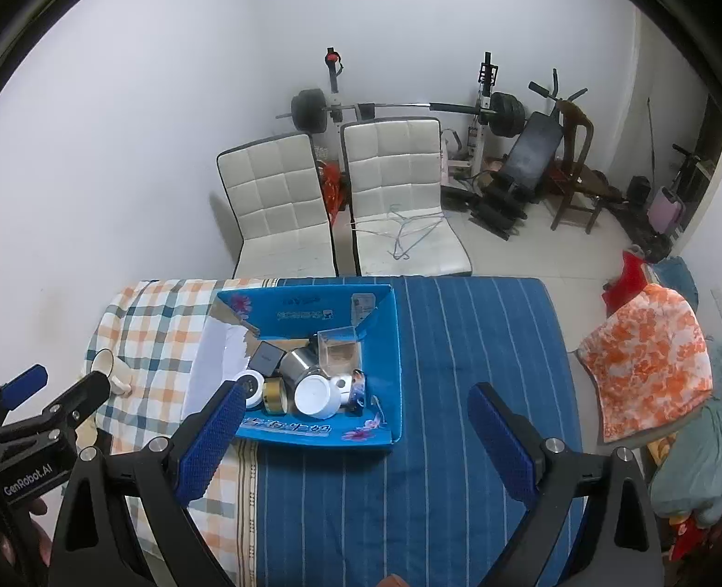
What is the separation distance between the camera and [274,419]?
0.432 meters

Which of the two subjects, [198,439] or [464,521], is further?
[464,521]

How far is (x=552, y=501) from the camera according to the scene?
44mm

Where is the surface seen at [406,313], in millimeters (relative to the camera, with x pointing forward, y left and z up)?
(572, -91, -40)

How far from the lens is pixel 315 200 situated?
1.152 m

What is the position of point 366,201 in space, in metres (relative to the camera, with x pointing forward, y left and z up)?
(1.181, -0.024, 0.395)

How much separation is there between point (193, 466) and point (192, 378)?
424mm

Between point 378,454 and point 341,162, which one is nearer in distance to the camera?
point 378,454

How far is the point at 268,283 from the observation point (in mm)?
645

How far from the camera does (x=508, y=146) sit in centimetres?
189.2

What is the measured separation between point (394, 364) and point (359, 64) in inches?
76.64

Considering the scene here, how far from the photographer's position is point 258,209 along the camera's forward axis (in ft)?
3.756

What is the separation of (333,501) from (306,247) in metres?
0.962

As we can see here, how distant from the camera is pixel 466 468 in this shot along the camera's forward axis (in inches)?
15.19

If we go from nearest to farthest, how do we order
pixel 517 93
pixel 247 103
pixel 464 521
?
pixel 464 521 → pixel 247 103 → pixel 517 93

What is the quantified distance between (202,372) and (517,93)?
7.893ft

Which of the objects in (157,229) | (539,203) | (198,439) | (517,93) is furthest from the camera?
(539,203)

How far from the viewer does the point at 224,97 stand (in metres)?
1.083

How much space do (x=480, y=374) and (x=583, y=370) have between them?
596mm

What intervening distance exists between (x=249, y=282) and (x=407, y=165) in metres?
0.802

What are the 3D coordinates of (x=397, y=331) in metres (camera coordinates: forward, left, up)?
(0.425, -0.055, -0.057)

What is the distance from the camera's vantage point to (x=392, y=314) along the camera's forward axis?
1.481 ft

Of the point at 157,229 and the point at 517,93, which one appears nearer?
the point at 157,229
